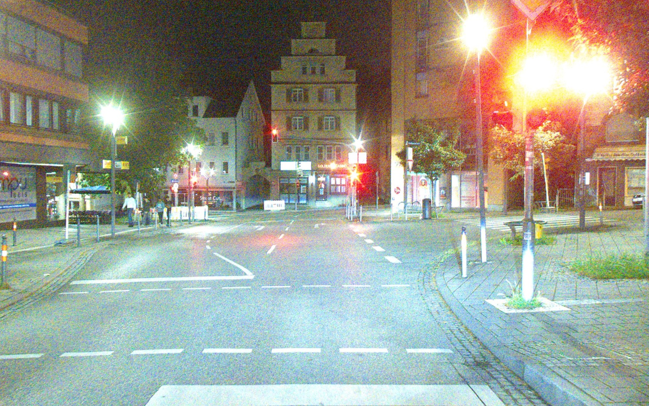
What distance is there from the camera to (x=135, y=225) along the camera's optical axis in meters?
32.3

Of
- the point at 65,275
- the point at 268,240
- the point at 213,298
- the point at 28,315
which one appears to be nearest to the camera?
the point at 28,315

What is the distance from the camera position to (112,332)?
22.2 feet

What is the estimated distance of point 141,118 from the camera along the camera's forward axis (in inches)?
1429

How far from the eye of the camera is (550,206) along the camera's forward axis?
1168 inches

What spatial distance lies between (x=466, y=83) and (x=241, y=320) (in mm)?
29530

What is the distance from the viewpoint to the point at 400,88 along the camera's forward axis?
4208cm

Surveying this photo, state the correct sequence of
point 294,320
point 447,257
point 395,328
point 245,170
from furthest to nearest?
point 245,170 > point 447,257 > point 294,320 > point 395,328

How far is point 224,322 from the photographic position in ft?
23.3

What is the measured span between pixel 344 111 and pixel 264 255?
48.5 m

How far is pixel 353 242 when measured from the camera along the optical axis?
767 inches

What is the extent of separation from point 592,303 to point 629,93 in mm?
3225

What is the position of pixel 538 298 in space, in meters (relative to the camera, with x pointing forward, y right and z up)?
(7.90, 2.99, -1.26)

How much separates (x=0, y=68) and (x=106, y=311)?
2050cm

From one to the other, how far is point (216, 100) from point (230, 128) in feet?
15.1

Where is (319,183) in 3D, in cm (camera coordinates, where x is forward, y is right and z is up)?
(6472, -62, 215)

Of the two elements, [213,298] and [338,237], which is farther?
[338,237]

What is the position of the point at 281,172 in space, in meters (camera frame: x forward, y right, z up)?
(63.33, -4.86, 3.21)

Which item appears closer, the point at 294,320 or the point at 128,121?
the point at 294,320

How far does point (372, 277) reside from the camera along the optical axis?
36.0ft

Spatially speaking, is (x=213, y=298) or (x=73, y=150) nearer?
(x=213, y=298)

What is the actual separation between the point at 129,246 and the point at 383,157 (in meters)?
51.1

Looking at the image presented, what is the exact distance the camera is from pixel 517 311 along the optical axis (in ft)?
24.6
